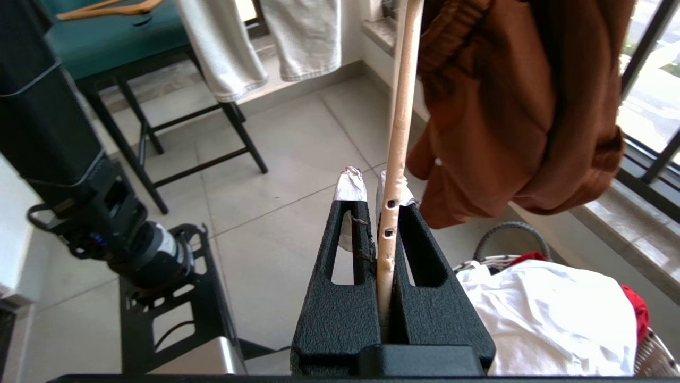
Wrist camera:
Prompt: 200 millimeters — is the spot at (199, 341) closer than that to the camera? Return a boolean.
Response: False

